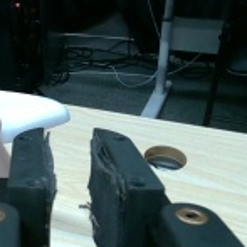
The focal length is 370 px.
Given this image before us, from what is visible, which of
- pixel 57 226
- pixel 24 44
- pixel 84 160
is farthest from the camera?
pixel 24 44

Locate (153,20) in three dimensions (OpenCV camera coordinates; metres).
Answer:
(0.135, -0.501, 1.886)

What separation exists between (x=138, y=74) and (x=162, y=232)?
6.695ft

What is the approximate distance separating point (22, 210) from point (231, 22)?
4.016 ft

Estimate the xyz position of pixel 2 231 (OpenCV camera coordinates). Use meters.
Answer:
(-0.022, 0.020, 0.063)

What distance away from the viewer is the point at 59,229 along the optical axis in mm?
355

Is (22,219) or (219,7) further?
(219,7)

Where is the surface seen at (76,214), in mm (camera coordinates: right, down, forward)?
(-49, 94, 374)

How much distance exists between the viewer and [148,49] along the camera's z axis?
2.188 m

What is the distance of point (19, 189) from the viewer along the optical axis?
0.244 feet

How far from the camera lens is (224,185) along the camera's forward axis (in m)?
0.429

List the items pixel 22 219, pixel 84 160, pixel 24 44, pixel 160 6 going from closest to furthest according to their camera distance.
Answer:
pixel 22 219
pixel 84 160
pixel 24 44
pixel 160 6

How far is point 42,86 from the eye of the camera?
1920mm

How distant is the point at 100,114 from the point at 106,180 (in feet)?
1.504

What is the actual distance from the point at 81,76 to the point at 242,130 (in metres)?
0.877

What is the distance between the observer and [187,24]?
1.650m

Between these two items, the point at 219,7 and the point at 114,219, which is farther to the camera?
the point at 219,7

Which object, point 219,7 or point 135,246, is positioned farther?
point 219,7

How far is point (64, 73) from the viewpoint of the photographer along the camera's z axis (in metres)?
2.054

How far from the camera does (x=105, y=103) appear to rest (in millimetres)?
1830

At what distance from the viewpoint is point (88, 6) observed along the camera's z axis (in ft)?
7.250

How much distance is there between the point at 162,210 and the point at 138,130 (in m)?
0.441
